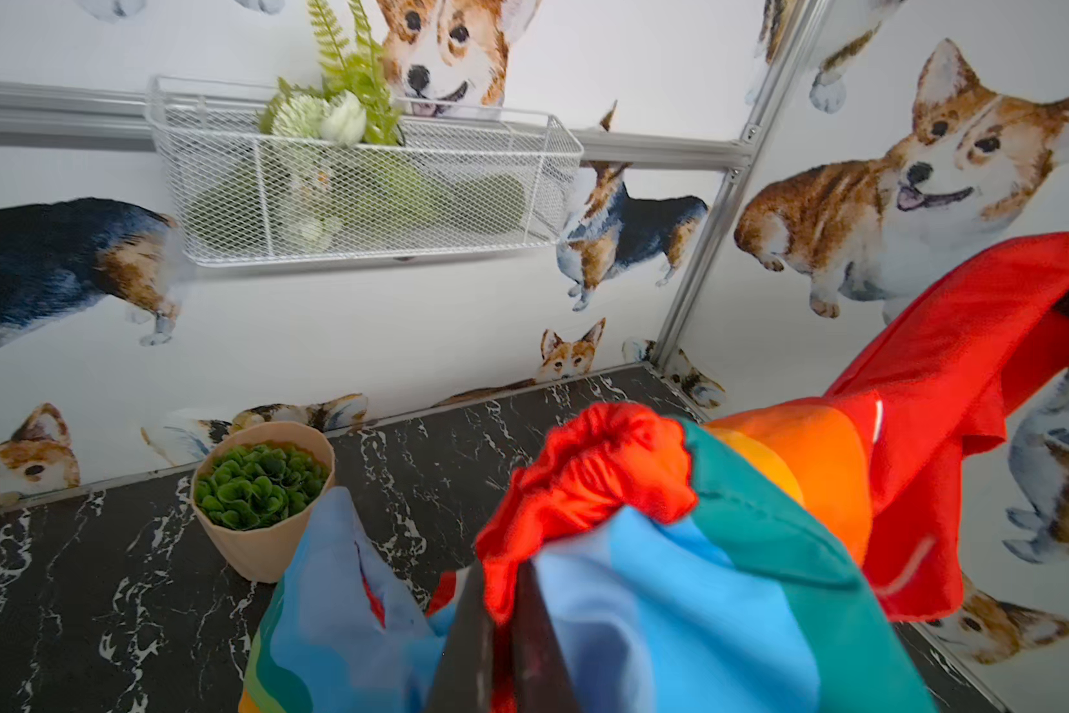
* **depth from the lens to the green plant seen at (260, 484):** 44 cm
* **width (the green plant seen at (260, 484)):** 8 cm
